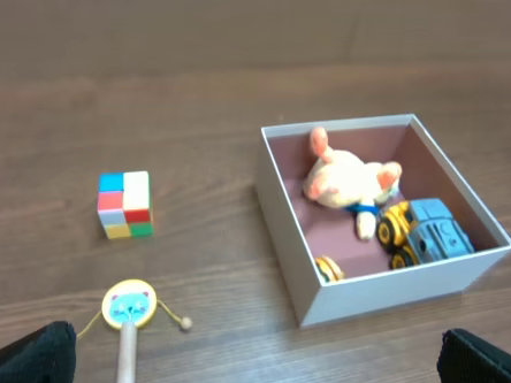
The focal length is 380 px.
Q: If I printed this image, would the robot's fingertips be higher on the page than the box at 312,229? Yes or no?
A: no
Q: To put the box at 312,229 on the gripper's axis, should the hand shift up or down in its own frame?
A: down
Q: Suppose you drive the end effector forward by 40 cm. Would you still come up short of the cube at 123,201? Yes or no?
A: no
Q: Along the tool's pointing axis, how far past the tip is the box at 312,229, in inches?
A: 12.2 in
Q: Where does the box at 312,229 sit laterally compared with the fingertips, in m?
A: 0.062 m to the right
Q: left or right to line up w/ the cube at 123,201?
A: left
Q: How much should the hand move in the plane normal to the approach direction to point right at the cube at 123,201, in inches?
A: 5.3 in to the left, 3.4 in down
